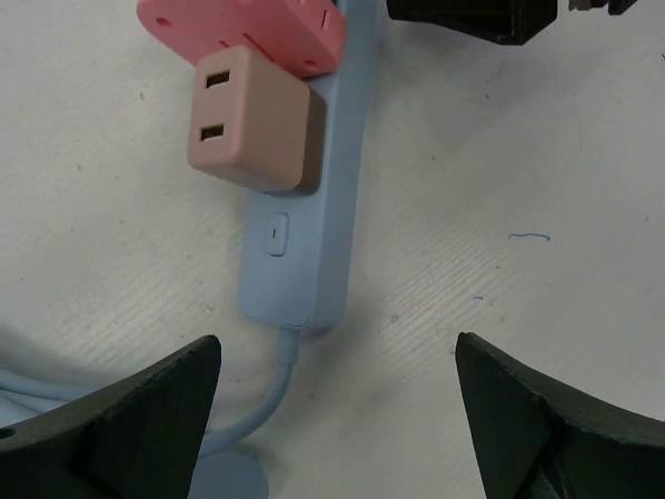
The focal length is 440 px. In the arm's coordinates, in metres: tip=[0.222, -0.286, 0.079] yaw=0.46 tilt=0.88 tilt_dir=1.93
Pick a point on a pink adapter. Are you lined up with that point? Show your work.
Pink adapter: at (300, 33)
Spot straight below the gripper: (331, 330)
Gap right in the picture ≈ -0.014 m
Gap up in the picture ≈ 0.106 m
Picture right, in the arm's axes = (cos(yaw), sin(yaw)) = (cos(0.46), sin(0.46)) = (0.896, 0.444)
Picture up, in the arm's axes = (-sin(yaw), cos(yaw)) = (-0.444, 0.896)
Move = gap right × picture right + gap up × picture up = -0.014 × (0.896, 0.444) + 0.106 × (-0.444, 0.896) = (-0.060, 0.089) m
New position = tip + move = (0.222, -0.286) + (-0.060, 0.089) = (0.162, -0.197) m
Distance to move = √((-0.060)² + 0.089²) = 0.107 m
Lined up (within 0.02 m)? 0.107 ≥ 0.02, so no
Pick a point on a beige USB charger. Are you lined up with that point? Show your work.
Beige USB charger: at (258, 119)
Spot straight below the gripper: (331, 330)
Gap right in the picture ≈ -0.028 m
Gap up in the picture ≈ 0.074 m
Picture right, in the arm's axes = (cos(yaw), sin(yaw)) = (cos(0.46), sin(0.46)) = (0.896, 0.444)
Picture up, in the arm's axes = (-sin(yaw), cos(yaw)) = (-0.444, 0.896)
Move = gap right × picture right + gap up × picture up = -0.028 × (0.896, 0.444) + 0.074 × (-0.444, 0.896) = (-0.058, 0.054) m
New position = tip + move = (0.222, -0.286) + (-0.058, 0.054) = (0.164, -0.232) m
Distance to move = √((-0.058)² + 0.054²) = 0.079 m
Lined up (within 0.02 m)? 0.079 ≥ 0.02, so no
